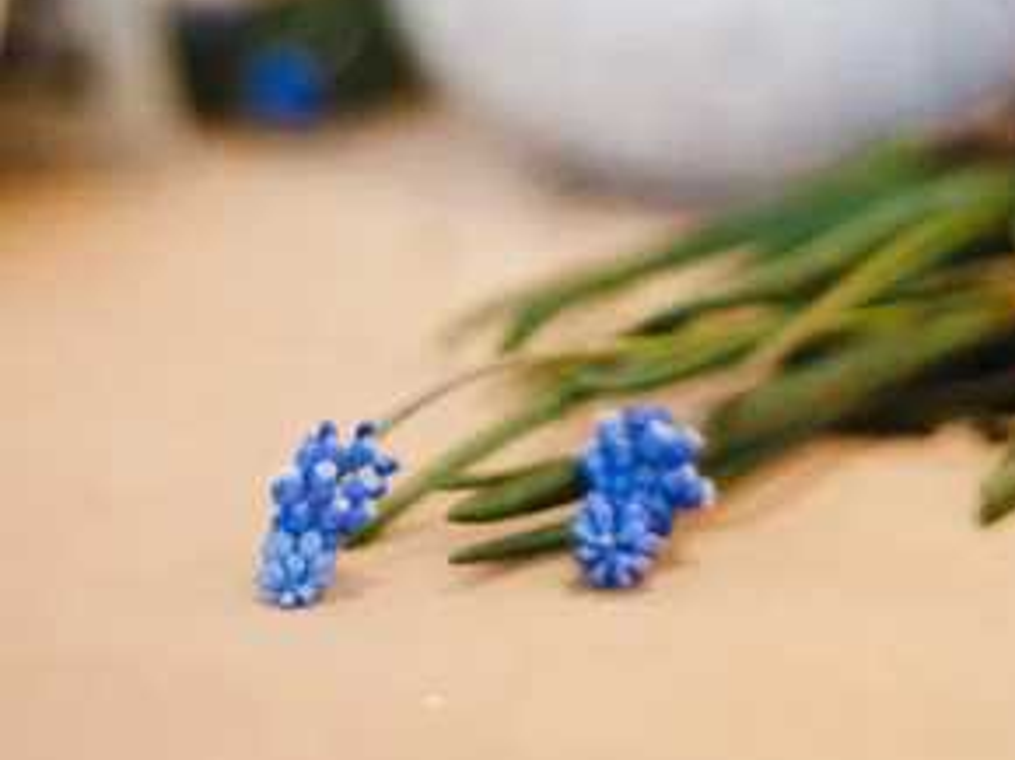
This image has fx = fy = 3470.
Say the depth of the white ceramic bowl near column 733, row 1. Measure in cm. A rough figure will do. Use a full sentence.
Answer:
The white ceramic bowl near column 733, row 1 lies at roughly 71 cm from the camera.
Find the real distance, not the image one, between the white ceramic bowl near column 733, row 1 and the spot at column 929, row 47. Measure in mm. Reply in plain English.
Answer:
Straight-line distance, the white ceramic bowl near column 733, row 1 to the spot at column 929, row 47: 46 mm.
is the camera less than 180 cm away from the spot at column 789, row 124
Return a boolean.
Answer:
true
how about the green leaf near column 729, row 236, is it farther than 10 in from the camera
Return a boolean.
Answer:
true
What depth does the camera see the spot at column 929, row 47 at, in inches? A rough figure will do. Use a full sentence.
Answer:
From where the picture was taken, the spot at column 929, row 47 is about 29 in away.
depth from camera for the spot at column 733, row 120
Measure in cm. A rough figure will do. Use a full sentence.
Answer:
The range from the camera to the spot at column 733, row 120 is 72 cm.
